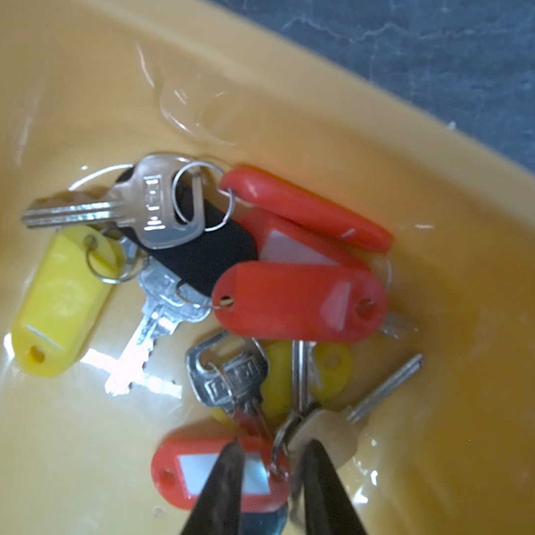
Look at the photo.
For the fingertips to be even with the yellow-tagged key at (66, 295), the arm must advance 0.8 inches.
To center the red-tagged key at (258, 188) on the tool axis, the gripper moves 0.2 inches to the left and 2.5 inches up.
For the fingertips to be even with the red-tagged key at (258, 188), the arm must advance 1.1 inches.
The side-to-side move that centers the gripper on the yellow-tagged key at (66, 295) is 2.5 inches to the left.
